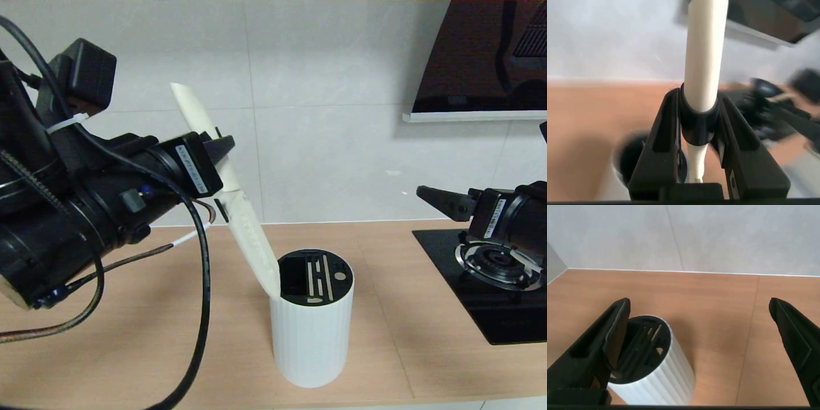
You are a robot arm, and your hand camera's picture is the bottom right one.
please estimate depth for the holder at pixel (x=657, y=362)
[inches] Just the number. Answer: 12.1
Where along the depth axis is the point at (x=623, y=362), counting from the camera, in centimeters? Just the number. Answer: 31.7
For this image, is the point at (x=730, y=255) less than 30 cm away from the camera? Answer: No
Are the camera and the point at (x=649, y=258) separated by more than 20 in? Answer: Yes
